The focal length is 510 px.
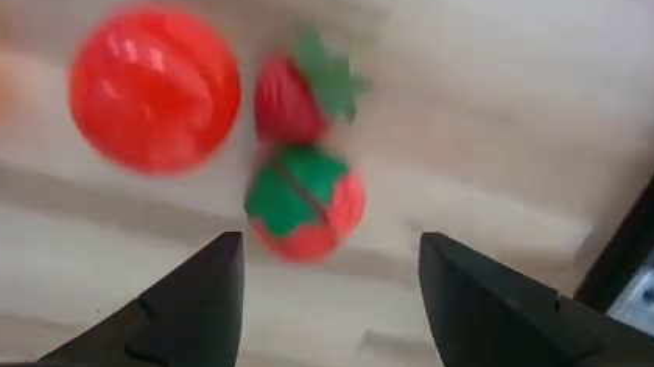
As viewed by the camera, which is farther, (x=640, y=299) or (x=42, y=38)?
(x=640, y=299)

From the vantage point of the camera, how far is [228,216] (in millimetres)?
215

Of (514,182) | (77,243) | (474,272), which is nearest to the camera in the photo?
(474,272)

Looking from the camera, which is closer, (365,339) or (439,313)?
(439,313)

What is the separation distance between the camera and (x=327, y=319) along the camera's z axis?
24.8 centimetres

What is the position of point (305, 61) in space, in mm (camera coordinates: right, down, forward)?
(-7, -42, 173)

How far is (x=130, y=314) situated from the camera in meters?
0.07

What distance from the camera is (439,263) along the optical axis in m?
0.10

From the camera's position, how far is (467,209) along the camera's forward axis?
232 mm

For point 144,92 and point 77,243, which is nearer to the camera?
point 144,92

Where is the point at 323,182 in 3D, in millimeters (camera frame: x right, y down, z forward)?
(-2, 0, 175)

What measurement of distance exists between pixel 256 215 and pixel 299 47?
0.06 m

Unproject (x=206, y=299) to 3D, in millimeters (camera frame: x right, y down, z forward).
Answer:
(-17, 17, 72)

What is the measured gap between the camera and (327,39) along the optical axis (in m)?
0.19

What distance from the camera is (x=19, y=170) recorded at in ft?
0.63

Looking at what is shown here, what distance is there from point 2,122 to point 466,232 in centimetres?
19.8

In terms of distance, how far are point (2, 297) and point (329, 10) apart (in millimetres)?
186

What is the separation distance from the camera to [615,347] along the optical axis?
0.211ft

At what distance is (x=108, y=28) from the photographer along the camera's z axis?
0.493ft

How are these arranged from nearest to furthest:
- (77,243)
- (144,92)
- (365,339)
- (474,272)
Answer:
(474,272) → (144,92) → (77,243) → (365,339)

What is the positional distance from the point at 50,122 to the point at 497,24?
6.84 inches

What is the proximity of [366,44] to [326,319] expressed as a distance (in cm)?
13.2

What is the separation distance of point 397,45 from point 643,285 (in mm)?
156
